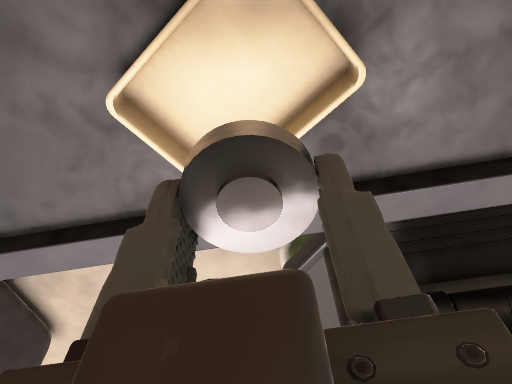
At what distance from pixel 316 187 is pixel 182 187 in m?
0.048

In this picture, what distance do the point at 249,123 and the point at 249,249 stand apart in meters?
0.051

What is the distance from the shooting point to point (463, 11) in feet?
0.844

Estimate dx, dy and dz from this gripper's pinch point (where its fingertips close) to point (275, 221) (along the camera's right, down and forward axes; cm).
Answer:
(0.9, 0.9, -1.4)

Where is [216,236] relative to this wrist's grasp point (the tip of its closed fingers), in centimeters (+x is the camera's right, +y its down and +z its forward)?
(-1.4, 1.6, -0.6)

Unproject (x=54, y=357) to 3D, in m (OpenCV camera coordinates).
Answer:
(-0.546, 0.448, 1.053)

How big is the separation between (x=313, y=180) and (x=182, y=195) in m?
0.048

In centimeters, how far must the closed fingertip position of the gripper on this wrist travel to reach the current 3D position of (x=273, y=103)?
14.2

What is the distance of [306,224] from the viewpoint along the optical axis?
150 millimetres

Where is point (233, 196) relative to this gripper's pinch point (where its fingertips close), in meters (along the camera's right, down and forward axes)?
(-0.007, 0.000, -0.020)

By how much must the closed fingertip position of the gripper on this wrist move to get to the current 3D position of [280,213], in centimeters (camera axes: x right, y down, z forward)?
(1.0, 0.6, -1.6)

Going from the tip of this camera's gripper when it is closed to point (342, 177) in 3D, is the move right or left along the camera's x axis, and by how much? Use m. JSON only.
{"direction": "right", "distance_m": 0.031}

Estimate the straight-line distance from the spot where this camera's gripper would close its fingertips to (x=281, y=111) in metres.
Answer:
0.144

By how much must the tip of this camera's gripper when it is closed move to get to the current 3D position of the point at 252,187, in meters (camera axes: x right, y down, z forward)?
(0.000, -0.003, -0.022)

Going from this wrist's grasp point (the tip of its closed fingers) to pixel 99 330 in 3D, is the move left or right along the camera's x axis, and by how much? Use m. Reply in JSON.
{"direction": "left", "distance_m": 0.020}

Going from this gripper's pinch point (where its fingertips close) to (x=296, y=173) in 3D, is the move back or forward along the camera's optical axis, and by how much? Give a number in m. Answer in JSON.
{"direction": "back", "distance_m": 0.020}

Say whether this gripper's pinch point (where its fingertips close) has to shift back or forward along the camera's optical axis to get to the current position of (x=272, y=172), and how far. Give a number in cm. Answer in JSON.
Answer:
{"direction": "back", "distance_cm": 2.1}

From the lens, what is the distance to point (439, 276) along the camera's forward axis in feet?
1.892

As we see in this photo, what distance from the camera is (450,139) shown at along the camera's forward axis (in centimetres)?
30.7

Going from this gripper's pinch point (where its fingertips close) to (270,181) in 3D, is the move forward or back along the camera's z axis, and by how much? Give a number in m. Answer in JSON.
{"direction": "back", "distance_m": 0.022}
